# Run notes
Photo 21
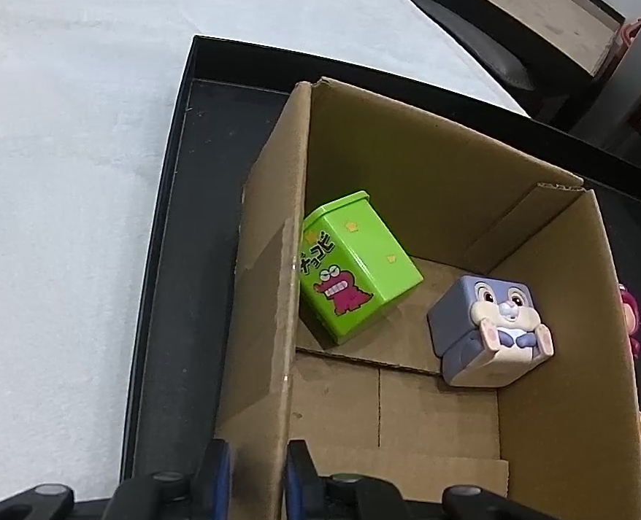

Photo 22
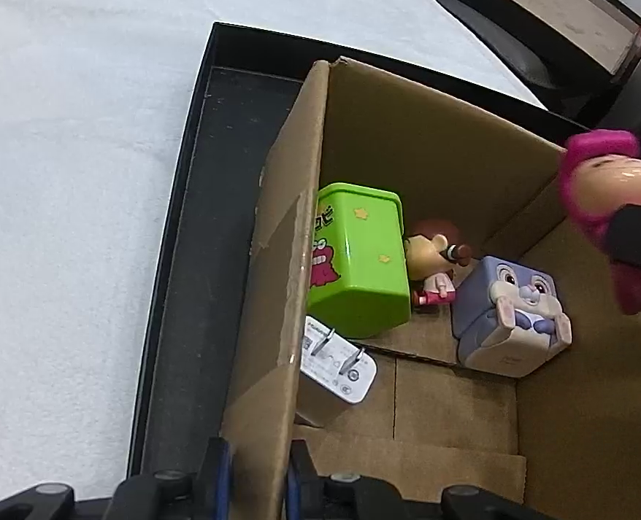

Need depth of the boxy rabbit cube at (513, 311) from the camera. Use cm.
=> 23.4 cm
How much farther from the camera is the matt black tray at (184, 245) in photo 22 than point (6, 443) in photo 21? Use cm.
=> 6.8 cm
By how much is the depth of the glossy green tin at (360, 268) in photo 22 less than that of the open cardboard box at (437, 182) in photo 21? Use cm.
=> 4.0 cm
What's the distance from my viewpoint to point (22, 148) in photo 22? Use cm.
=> 26.4 cm
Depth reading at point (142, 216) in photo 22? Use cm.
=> 26.3 cm
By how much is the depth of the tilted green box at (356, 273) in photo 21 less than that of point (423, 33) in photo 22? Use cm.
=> 21.4 cm
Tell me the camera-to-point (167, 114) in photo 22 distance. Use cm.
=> 30.5 cm
